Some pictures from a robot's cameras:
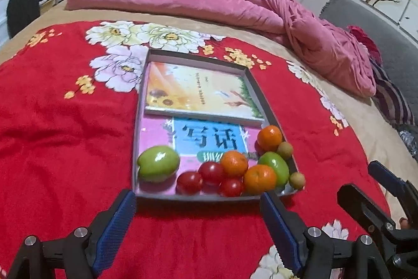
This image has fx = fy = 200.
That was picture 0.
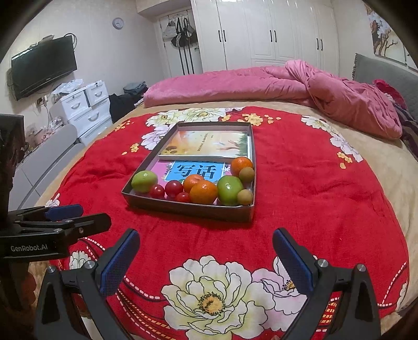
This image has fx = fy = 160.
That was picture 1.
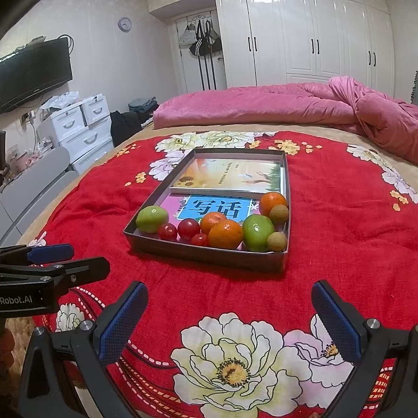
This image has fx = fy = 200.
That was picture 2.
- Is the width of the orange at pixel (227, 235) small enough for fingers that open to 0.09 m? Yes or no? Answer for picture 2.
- yes
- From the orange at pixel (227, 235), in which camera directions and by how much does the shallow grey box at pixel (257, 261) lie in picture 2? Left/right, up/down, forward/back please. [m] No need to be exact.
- right 0.03 m, down 0.03 m, back 0.00 m
